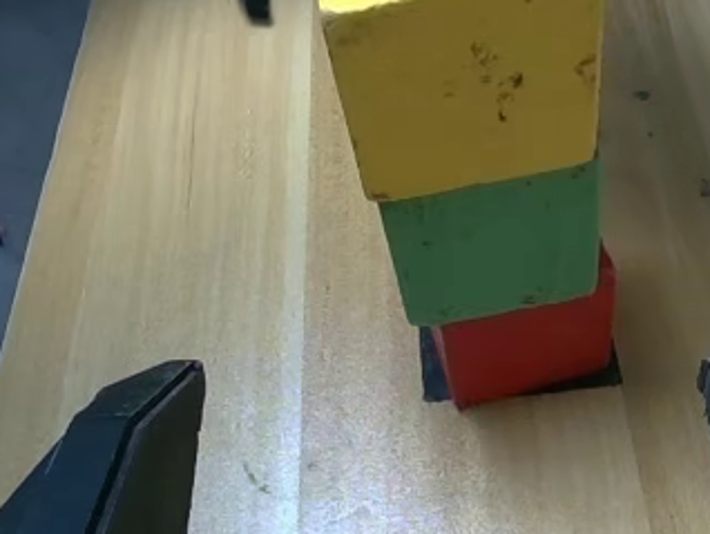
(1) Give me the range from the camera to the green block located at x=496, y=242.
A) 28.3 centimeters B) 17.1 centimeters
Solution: B
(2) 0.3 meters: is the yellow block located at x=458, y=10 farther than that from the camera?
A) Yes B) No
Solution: B
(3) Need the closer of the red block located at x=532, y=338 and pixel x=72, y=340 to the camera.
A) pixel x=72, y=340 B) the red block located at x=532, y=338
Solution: B
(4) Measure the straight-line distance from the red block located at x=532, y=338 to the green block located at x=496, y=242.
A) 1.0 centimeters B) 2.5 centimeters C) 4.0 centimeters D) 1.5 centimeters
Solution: C
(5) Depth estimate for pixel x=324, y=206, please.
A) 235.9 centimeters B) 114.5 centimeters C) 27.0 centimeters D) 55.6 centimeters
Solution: C
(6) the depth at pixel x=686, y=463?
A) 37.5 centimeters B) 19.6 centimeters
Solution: B
